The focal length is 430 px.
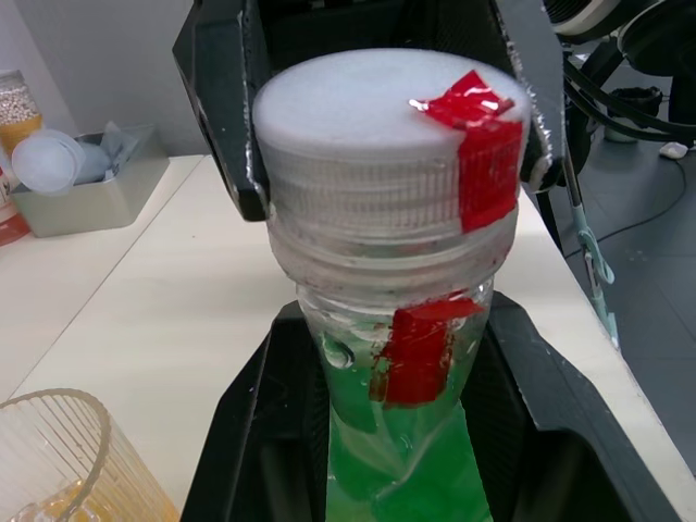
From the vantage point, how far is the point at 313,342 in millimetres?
67

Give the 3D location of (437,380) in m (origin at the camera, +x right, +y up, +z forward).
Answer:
(0.013, -0.018, 0.064)

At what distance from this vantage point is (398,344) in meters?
0.058

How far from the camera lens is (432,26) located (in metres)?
0.092

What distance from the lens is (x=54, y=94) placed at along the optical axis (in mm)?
684

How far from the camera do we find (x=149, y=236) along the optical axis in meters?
0.455

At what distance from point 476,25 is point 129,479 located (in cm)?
17.2

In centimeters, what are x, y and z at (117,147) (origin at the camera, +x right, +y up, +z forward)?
(-30.3, 14.9, 56.3)

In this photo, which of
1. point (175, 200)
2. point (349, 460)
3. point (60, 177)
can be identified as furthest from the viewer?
point (175, 200)

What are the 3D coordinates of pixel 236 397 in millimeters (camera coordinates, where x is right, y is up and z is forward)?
(-16, -20, 61)

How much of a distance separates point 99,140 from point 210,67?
1.972 feet

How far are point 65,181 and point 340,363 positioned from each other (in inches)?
17.98

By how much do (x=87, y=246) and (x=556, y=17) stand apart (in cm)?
46.0

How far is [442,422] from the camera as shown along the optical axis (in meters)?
0.073

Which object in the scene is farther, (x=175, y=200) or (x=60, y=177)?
(x=175, y=200)

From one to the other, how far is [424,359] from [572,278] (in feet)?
1.024

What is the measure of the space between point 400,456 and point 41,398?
5.91 inches

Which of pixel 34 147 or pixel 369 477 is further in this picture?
pixel 34 147

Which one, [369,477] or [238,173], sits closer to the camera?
[238,173]

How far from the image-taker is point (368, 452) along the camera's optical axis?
7.9 centimetres

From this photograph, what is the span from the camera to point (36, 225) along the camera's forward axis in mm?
449

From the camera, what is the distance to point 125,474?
148mm

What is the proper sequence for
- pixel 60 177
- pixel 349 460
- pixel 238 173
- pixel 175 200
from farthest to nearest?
pixel 175 200 > pixel 60 177 > pixel 349 460 > pixel 238 173
